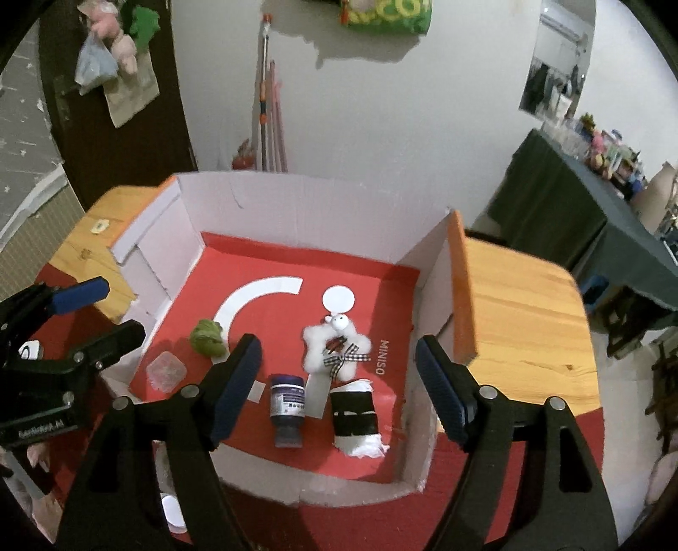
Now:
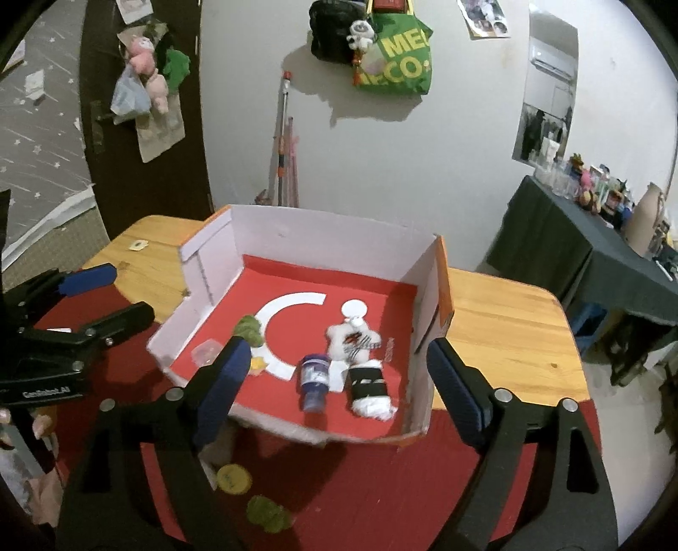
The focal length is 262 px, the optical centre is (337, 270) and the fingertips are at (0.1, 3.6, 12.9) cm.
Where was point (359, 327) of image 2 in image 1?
[344, 330]
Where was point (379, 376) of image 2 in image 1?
[369, 403]
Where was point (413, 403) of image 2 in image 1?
[409, 432]
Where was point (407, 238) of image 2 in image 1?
[408, 210]
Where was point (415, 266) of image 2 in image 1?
[419, 247]
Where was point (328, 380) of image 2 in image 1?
[304, 407]
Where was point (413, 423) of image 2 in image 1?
[408, 464]
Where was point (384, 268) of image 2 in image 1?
[377, 247]
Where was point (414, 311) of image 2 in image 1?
[415, 301]
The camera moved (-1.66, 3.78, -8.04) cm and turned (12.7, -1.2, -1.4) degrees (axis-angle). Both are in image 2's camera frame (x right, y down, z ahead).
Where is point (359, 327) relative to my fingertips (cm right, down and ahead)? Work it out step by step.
Same point in image 1: (344, 330)
Lens distortion: small
With the camera's turn undone = (344, 330) rotated by (-12.7, 1.2, 1.4) degrees = (348, 396)
Shift in y = 396 - 327 = 69 px
Pixels from centre = 396 - 270 = 126 px
Depth = (focal length · move down - pixels from centre · move ahead) / shift = (262 · 3.78 - 126 · (-8.04)) / 69 = (990.36 - (-1013.04)) / 69 = 2003.4 / 69 = 29.0 cm
Right of the camera = (x - centre x) · depth / focal length = (359 - 337) · 29.0 / 262 = 2.4 cm
Down from the camera = (y - centre y) · depth / focal length = (327 - 270) · 29.0 / 262 = 6.3 cm
Offset = (right, down, depth) - fingertips = (2.4, 6.3, 29.0) - (0.1, 3.6, 12.9) = (2.3, 2.7, 16.1) cm
Between the fingers? no
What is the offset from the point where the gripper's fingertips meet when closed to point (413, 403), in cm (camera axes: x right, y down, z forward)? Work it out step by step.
Same point in image 1: (409, 432)
Lens distortion: too large to triangulate
Estimated depth ≈ 21.5 cm
Right of the camera ≈ 7.2 cm
Down from the camera ≈ 12.5 cm
Offset = (right, down, depth) - fingertips = (7.2, 12.5, 21.5) - (0.1, 3.6, 12.9) = (7.1, 8.9, 8.6) cm
Between the fingers? no
